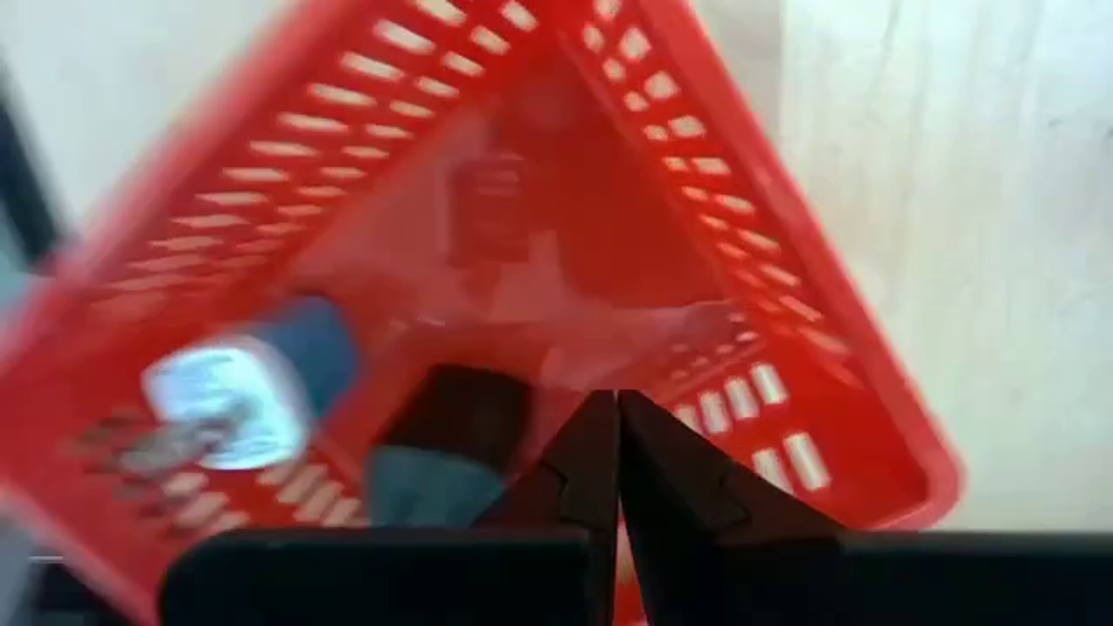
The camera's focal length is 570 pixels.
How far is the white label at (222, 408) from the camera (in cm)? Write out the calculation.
Actual span ≈ 3.0 cm
Endpoints: (167, 422), (299, 389)
Apparent span = sqrt((299 - 167)^2 + (422 - 389)^2) = 136 px
Distance from the camera = focal length * actual span / apparent span = 570 * 3.0 / 136 = 12.6 cm
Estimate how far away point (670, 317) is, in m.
0.141
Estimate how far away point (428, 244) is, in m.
0.142
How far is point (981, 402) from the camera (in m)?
0.140
